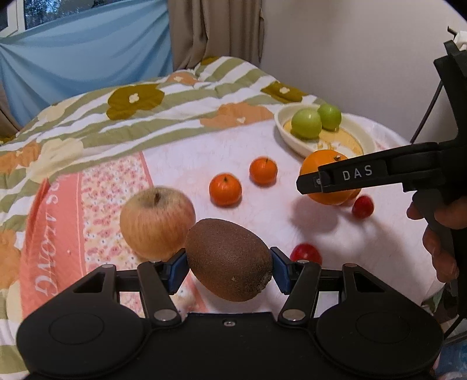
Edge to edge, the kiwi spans 6 cm.
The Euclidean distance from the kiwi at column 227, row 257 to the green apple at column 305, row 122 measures 30 cm.
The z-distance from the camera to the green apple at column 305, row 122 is 33 cm.
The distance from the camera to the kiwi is 12 cm.
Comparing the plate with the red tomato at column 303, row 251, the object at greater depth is the plate.
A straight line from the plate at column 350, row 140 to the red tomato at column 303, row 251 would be 30 cm long.
